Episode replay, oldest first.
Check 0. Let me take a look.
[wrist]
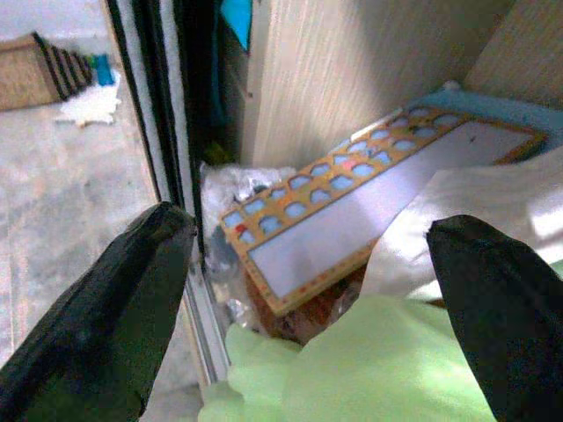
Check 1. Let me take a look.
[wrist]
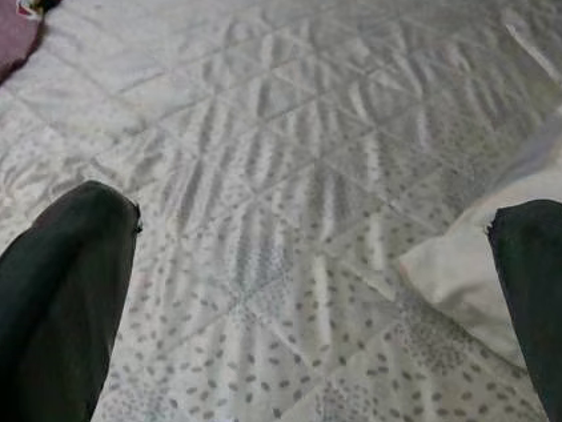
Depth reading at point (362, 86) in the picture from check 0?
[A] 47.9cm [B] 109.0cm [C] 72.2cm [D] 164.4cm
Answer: A
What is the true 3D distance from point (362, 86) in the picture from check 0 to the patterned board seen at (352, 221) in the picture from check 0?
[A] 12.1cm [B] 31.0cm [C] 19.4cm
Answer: C
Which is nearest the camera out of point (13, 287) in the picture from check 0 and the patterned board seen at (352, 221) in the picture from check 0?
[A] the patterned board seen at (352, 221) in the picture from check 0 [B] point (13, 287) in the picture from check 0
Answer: A
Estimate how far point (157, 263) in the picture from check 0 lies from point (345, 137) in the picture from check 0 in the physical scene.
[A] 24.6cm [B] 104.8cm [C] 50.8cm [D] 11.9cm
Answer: C
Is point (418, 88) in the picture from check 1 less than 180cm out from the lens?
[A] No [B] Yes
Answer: B
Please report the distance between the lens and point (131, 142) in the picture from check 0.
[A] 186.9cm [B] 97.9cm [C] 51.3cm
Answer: B
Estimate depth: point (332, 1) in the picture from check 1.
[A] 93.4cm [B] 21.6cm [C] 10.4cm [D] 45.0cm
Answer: A
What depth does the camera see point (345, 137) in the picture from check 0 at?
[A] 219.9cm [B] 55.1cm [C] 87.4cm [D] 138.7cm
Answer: B
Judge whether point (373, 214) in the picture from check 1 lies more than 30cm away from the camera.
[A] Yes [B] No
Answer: A
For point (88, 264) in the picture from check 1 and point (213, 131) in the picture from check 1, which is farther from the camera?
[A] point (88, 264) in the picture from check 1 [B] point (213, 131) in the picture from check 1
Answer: B
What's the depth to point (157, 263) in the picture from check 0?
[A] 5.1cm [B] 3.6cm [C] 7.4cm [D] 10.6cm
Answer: C
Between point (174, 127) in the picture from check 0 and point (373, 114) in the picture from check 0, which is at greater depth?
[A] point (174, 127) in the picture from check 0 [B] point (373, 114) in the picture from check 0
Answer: B
